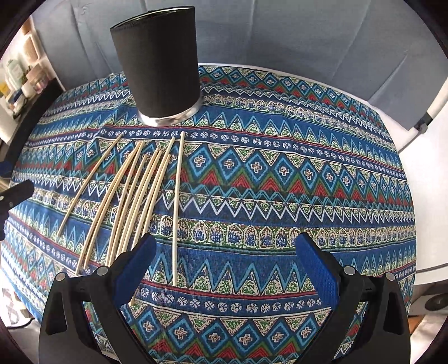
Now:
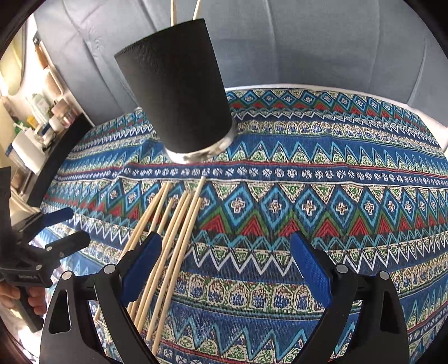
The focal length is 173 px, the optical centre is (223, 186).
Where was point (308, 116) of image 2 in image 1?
[267, 96]
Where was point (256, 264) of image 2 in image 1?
[213, 206]
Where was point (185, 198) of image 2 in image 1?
[156, 154]
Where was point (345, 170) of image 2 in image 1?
[291, 143]
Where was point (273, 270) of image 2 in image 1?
[227, 212]
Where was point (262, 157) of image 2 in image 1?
[222, 125]
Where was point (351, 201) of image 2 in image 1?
[292, 166]
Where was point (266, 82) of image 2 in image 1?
[235, 62]
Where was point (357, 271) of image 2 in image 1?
[295, 220]
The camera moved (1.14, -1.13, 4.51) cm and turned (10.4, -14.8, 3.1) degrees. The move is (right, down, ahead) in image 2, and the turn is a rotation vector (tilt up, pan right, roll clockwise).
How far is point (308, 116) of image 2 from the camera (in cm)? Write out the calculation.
Same point in image 1: (267, 96)
Lens distortion: too large to triangulate
Estimated depth ≈ 22.5 cm
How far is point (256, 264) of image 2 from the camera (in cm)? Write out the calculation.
Same point in image 1: (213, 206)
Lens distortion: too large to triangulate
Estimated depth ≈ 13.7 cm
